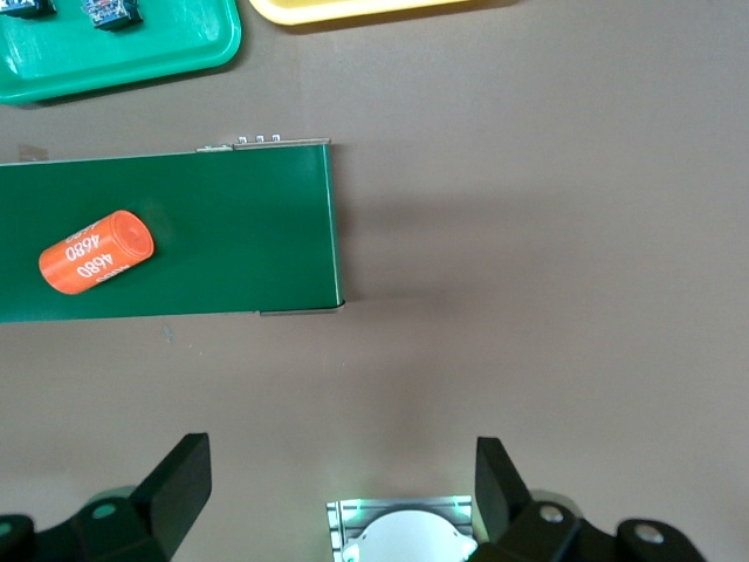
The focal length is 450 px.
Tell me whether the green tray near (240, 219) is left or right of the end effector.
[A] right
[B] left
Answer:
[B] left
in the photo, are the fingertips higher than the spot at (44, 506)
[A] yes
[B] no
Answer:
[A] yes
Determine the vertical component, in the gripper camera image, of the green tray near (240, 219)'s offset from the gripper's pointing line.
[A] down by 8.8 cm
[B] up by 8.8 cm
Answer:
[B] up by 8.8 cm
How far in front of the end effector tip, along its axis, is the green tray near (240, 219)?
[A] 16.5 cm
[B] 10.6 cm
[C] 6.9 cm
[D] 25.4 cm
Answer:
[D] 25.4 cm
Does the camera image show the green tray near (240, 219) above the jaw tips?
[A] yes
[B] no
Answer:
[A] yes
